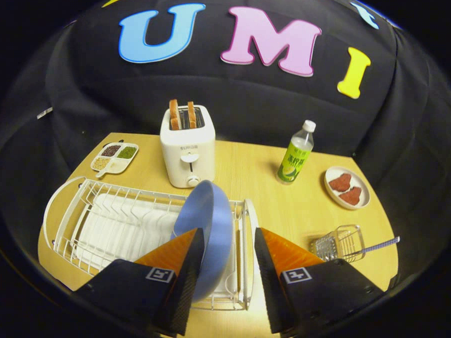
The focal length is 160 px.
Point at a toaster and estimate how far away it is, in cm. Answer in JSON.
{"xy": [188, 147], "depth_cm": 31.2}
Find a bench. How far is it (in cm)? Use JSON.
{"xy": [260, 177], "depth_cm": 47.5}
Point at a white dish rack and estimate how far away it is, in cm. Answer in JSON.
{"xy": [109, 223], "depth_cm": 27.1}
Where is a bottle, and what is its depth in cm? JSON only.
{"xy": [296, 155], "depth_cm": 38.5}
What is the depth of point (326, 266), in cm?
6.2
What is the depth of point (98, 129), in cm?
54.3
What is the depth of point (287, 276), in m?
0.061
